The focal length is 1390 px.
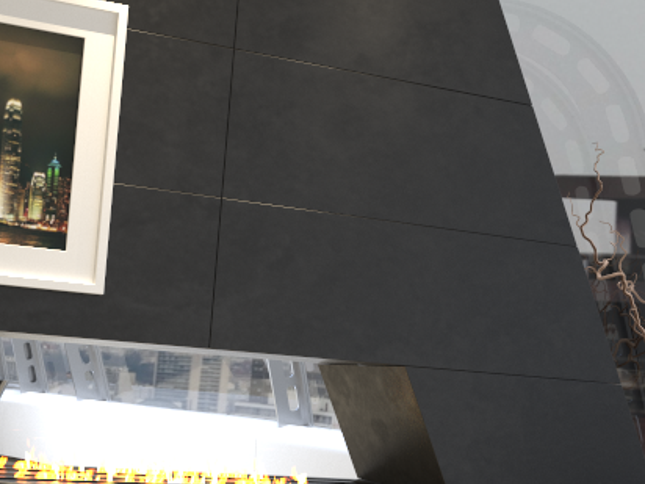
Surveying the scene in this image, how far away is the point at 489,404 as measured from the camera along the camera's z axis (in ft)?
14.2

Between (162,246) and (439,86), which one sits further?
(439,86)

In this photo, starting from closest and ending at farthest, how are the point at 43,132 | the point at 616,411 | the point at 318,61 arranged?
the point at 43,132 < the point at 318,61 < the point at 616,411

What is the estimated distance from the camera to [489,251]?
172 inches

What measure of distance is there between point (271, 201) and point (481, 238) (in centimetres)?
70

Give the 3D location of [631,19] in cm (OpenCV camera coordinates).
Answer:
(129, -93, 575)

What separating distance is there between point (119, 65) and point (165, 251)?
53 cm

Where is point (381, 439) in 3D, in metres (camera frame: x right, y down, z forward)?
(0.19, 0.66, 4.61)

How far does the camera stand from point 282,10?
4.19 meters

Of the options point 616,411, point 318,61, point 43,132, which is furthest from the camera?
point 616,411

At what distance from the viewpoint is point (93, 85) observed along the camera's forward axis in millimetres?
3952

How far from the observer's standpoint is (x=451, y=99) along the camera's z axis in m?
4.37

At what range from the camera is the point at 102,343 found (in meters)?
4.30

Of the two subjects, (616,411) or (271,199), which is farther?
(616,411)

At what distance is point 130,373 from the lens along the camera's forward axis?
4322 millimetres

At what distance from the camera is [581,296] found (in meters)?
4.49

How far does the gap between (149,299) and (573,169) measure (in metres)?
2.25

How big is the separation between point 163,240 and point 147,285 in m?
0.14

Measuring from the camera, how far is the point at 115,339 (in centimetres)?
394

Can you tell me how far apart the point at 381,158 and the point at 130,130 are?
2.49 feet

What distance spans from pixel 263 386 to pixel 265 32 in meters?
1.12

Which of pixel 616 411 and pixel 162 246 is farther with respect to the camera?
pixel 616 411

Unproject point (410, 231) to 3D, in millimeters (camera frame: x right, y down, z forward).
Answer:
(273, -34, 4284)
